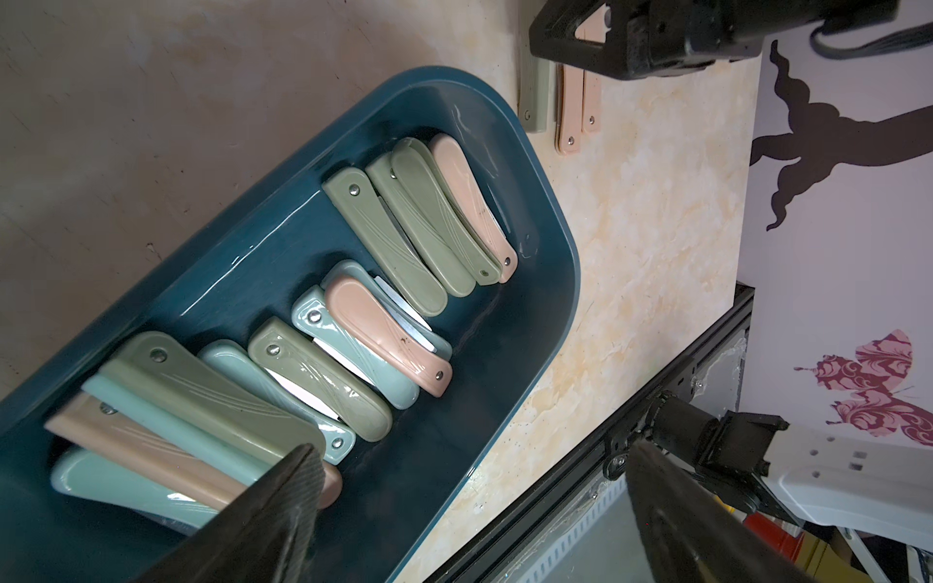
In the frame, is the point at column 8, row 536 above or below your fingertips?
below
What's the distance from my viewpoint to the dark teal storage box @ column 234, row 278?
0.156m
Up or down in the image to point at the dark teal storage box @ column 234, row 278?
up
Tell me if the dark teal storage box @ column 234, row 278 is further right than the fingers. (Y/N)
N
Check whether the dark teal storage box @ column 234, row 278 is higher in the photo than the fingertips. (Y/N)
Y
